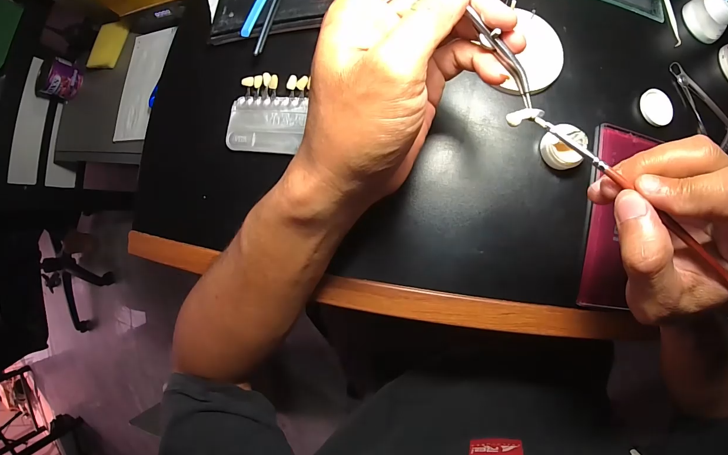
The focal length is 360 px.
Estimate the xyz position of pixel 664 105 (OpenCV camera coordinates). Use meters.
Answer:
(0.252, -0.108, 0.216)

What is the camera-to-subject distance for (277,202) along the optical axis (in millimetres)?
180

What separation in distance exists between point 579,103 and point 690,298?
18.9cm

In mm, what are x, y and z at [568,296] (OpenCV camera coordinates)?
(158, 55, 245)

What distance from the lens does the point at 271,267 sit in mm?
202

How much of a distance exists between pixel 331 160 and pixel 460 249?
5.71 inches

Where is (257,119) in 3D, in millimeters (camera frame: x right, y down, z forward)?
(-91, -89, 284)

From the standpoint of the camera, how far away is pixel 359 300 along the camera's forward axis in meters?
0.275

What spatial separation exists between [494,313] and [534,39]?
0.223m

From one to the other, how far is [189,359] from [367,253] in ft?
0.563

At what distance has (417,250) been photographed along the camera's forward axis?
0.884 feet

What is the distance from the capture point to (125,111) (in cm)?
53.9

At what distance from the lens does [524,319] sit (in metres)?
0.252

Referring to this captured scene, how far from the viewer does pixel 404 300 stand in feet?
0.880

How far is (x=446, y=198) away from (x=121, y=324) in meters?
1.618

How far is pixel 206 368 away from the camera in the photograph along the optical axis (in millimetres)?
253

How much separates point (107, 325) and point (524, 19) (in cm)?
179.9

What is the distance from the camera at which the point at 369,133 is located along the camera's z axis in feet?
0.472
